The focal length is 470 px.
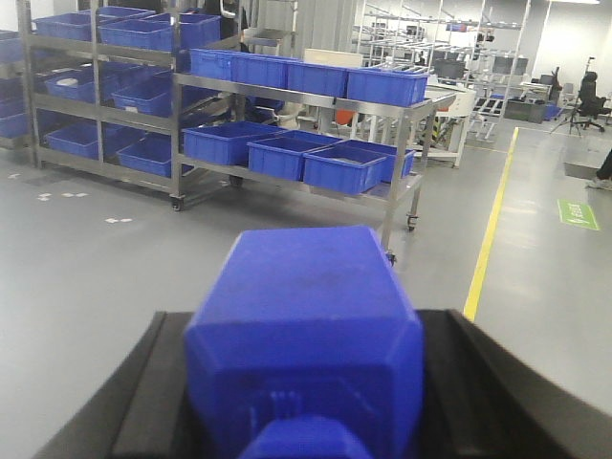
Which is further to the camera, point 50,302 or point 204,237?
point 204,237

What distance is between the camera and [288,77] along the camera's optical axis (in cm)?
257.9

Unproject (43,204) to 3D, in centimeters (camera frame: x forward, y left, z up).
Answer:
(297.3, 162.3, 6.4)

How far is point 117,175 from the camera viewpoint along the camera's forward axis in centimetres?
331.8

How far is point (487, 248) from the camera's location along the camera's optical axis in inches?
113.32

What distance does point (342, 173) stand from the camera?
98.12 inches

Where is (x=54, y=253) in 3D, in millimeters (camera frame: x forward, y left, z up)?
(2402, 1259, -200)

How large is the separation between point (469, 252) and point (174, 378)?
9.517 feet

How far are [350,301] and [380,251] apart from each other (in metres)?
0.023

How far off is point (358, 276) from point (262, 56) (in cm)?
270.4

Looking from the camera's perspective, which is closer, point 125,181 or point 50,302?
point 50,302

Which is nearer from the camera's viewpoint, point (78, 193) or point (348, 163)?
point (348, 163)

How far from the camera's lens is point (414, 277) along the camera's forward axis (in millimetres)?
2442

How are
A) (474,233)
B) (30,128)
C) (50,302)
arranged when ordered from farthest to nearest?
1. (30,128)
2. (474,233)
3. (50,302)

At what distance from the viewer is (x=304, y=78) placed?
2.533 m

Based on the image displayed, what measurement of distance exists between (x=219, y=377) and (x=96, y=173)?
3.654 m

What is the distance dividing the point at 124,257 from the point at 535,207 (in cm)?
302.5

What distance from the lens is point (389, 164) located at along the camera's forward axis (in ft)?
8.954

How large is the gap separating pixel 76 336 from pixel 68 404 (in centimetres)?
37.0

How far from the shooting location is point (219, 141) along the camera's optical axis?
2.826 m

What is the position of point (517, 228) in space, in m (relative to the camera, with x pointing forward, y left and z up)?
(3.266, -1.472, -0.094)

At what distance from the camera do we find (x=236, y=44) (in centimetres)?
345.8

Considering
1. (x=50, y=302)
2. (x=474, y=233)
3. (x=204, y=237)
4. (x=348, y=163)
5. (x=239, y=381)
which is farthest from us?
(x=474, y=233)
